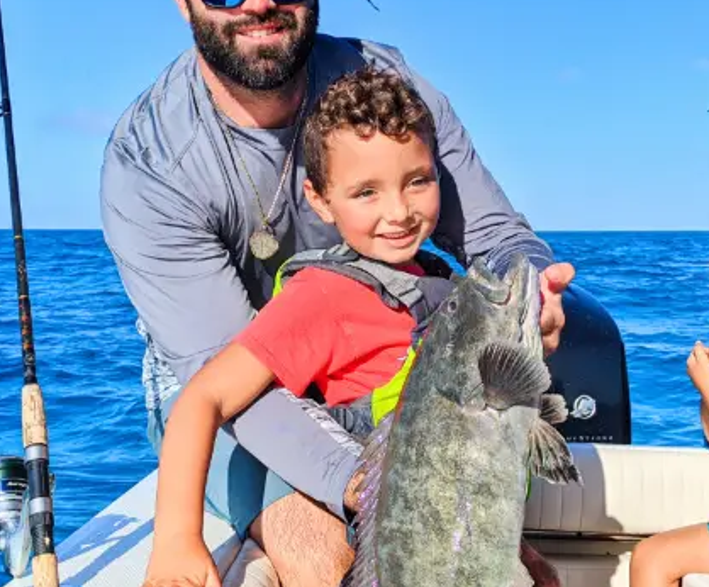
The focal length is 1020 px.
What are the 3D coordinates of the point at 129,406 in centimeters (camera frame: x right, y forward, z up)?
(-301, 1391, -152)

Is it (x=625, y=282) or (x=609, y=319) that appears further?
(x=625, y=282)

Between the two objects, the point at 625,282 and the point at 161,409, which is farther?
the point at 625,282

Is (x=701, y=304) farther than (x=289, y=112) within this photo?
Yes

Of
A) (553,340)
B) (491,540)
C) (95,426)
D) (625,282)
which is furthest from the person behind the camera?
(625,282)

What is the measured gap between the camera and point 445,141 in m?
3.74

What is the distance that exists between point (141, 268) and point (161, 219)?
18 centimetres

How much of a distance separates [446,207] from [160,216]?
1.06m

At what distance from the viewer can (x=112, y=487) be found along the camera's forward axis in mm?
10711

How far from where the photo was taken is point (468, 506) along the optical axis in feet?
6.80

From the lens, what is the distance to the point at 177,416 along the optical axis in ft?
8.91

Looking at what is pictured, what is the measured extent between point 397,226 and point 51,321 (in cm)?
1950

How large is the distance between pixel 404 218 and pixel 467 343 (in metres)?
0.85

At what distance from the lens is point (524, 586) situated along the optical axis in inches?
84.0

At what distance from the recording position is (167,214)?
3.44 metres

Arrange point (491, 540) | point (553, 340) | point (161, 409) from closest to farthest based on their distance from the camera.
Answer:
point (491, 540) < point (553, 340) < point (161, 409)

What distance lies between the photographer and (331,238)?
12.4ft

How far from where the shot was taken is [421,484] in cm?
210

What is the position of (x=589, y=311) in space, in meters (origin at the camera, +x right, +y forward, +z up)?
(1.18, 5.09, -0.09)

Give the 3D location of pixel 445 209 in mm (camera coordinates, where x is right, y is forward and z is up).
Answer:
(339, 3814, 313)

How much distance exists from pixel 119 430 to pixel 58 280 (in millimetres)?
20104

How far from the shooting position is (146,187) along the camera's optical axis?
11.4 feet

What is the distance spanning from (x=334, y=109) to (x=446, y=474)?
1261 millimetres
